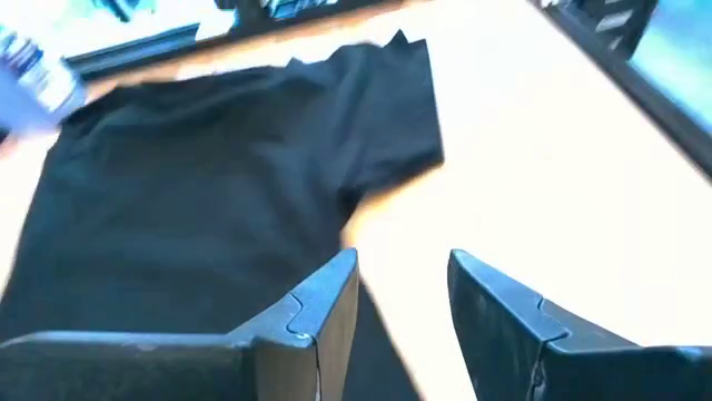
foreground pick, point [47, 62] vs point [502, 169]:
point [502, 169]
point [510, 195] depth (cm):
27.4
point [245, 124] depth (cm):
37.8
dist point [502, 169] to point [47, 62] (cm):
56.6
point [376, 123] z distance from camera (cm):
34.9
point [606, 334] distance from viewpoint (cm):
5.9
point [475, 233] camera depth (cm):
26.1
